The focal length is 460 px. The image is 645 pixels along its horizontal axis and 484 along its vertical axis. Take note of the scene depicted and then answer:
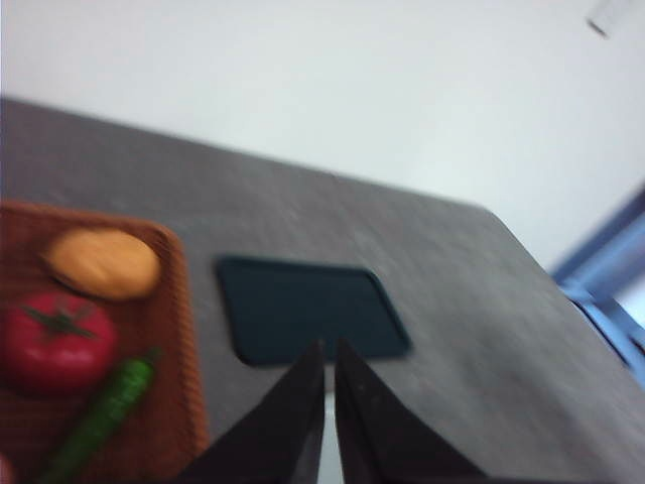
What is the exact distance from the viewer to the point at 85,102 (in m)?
0.67

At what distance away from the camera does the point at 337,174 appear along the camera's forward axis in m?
0.95

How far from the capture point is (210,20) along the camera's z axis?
653mm

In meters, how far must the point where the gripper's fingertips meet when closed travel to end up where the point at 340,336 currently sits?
0.48

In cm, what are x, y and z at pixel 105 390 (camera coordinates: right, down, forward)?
(-17.9, 11.8, 36.7)

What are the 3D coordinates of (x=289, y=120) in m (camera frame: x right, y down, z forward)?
(-0.072, -0.220, 0.823)

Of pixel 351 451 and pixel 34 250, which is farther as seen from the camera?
pixel 34 250

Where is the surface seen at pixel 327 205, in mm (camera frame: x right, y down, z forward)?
(-5, -69, 839)

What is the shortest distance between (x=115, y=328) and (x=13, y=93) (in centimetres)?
40.4

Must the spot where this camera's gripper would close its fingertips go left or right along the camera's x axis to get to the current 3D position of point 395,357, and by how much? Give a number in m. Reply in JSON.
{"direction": "right", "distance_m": 0.088}

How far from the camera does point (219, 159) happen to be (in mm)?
771

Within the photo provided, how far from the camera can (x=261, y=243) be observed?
2.175ft

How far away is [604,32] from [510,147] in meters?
0.29

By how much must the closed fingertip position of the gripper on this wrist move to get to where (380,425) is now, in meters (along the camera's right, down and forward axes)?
(0.008, 0.002, -0.044)

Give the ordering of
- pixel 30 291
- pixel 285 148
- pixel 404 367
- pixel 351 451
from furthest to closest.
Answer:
1. pixel 285 148
2. pixel 404 367
3. pixel 30 291
4. pixel 351 451

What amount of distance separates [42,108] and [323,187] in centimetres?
46.5

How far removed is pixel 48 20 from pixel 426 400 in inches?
26.84

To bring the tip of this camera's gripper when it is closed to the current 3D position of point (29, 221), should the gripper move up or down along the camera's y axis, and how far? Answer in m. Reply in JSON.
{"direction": "up", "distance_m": 0.049}

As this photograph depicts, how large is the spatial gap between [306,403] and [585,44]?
112.7 centimetres

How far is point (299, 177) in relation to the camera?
2.842 feet

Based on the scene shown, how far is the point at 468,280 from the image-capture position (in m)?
0.90

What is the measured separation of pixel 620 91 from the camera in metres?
1.12

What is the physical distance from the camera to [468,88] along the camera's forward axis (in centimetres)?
93.1

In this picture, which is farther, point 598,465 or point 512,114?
point 512,114

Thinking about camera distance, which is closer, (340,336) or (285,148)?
(340,336)

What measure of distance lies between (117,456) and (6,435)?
80mm

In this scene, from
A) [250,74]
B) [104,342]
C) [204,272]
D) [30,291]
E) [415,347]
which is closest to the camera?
[104,342]
